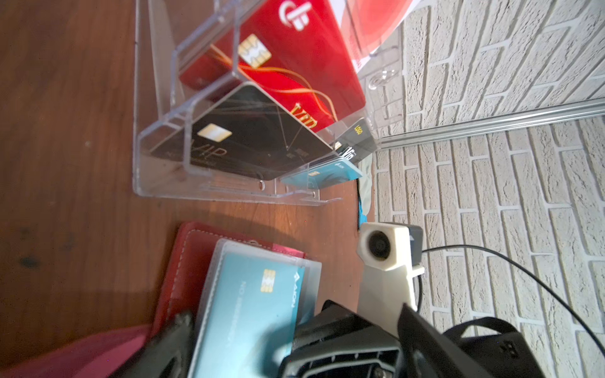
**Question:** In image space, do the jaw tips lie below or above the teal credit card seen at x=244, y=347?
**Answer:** above

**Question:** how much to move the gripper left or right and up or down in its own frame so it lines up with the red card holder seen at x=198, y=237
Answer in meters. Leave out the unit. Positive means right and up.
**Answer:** -0.046, 0.026

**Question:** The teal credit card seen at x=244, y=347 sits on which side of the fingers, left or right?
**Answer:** left

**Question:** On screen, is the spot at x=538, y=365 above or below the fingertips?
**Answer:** below

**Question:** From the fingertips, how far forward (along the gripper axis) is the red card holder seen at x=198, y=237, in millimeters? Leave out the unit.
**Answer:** 22

